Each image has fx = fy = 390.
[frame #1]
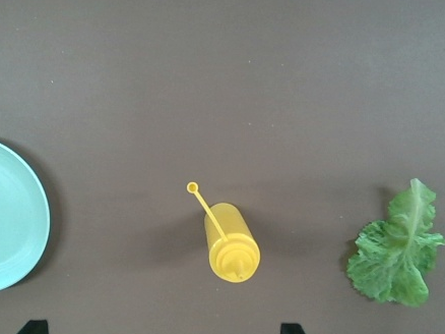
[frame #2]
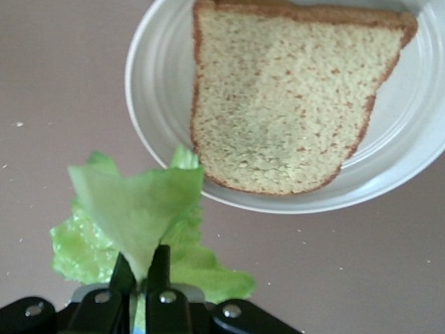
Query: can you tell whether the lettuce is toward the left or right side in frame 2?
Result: left
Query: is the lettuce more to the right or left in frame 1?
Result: right
